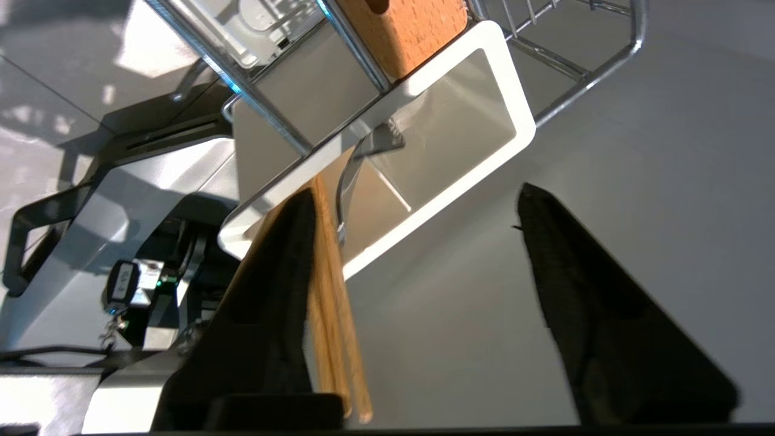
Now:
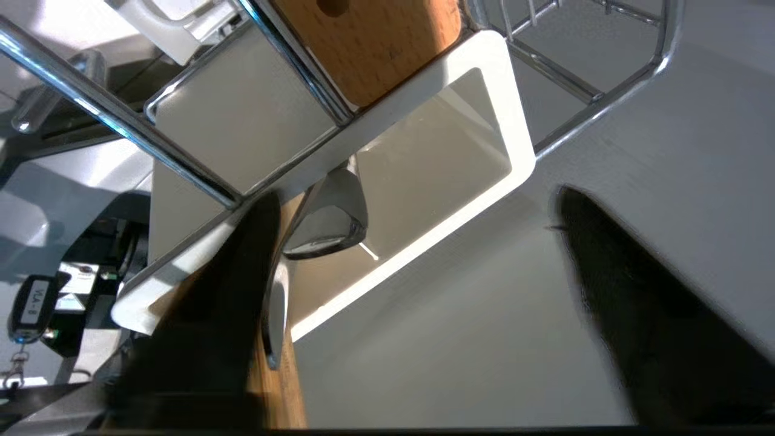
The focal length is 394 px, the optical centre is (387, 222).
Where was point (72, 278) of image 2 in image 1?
[142, 274]
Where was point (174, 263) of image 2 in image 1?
[265, 196]
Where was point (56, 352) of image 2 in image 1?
[126, 340]
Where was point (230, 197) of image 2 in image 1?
[303, 146]
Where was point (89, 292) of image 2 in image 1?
[154, 288]
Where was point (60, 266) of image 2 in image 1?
[133, 262]
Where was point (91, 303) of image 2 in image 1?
[154, 300]
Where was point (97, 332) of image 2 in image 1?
[157, 328]
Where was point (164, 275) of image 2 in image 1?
[257, 206]
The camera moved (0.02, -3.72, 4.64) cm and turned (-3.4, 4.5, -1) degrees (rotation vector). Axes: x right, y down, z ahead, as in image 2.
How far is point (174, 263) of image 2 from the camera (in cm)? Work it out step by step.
Same point in image 1: (265, 196)
Lens distortion: small
Corrected for the turn = (265, 196) rotated by (3.4, -4.5, 1) degrees = (230, 169)
Shift in y = 169 − 263 = -94 px
Pixels from centre = 169 − 222 = -53 px
Depth = (focal length × move down − pixels from centre × move ahead) / shift = (394 × (-3.72) − (-53) × 4.64) / (-94) = (-1465.68 − (-245.92)) / (-94) = -1219.76 / (-94) = 13.0 cm
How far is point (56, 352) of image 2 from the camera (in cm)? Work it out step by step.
Same point in image 1: (126, 340)
Lens distortion: small
Corrected for the turn = (126, 340) rotated by (3.4, -4.5, 1) degrees = (82, 316)
Shift in y = 316 − 352 = -36 px
Pixels from centre = 316 − 222 = 94 px
Depth = (focal length × move down − pixels from centre × move ahead) / shift = (394 × (-3.72) − 94 × 4.64) / (-36) = (-1465.68 − 436.16) / (-36) = -1901.84 / (-36) = 52.8 cm
